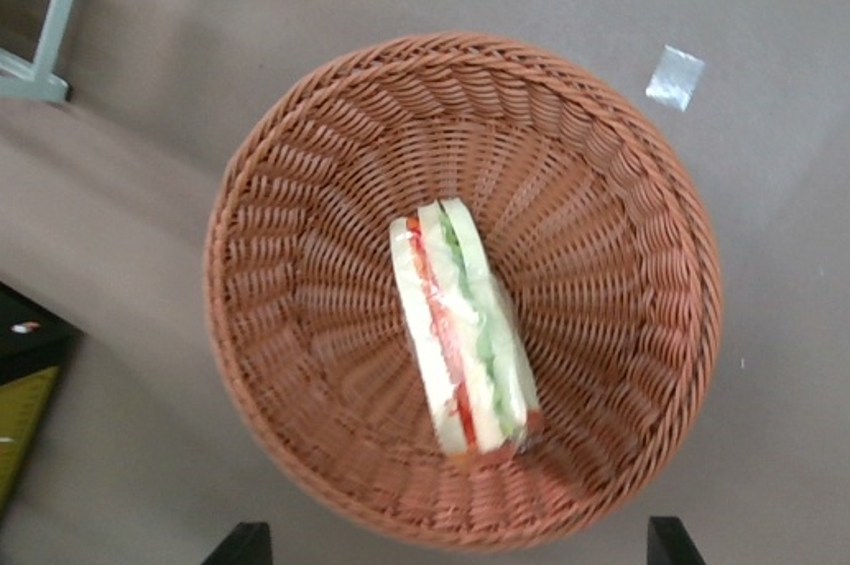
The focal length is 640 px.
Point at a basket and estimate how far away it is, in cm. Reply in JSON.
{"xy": [301, 202], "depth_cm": 39.3}
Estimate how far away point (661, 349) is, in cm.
36.7
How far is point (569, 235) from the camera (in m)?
0.379
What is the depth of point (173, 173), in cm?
41.9
